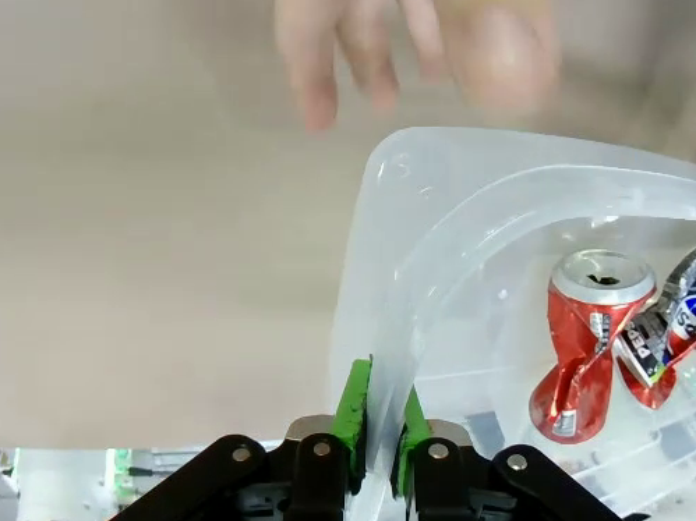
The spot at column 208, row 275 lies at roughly 36.7 centimetres from the camera.
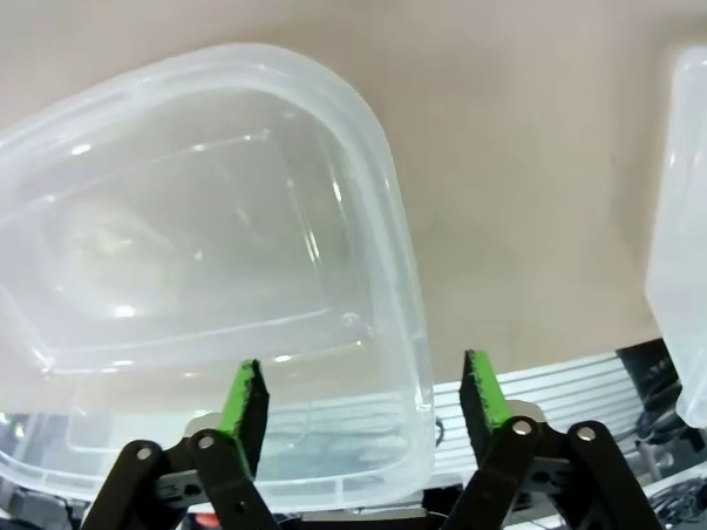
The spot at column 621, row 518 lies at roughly 6.4 centimetres from the camera.
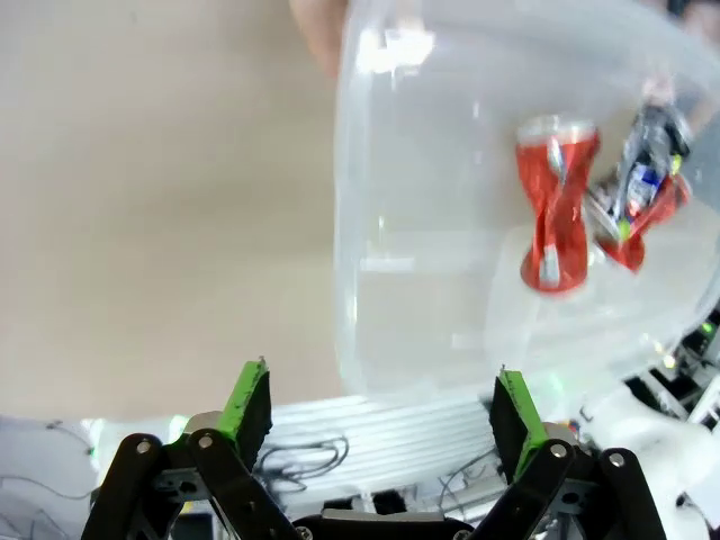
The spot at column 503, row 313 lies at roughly 47.2 centimetres from the camera.
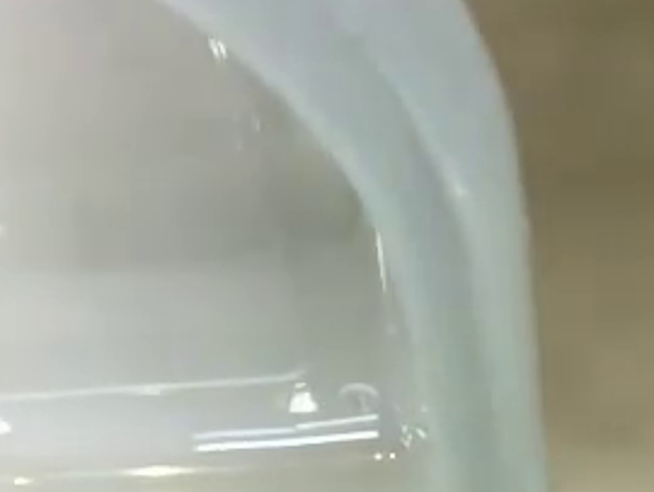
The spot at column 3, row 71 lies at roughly 15.4 centimetres from the camera.
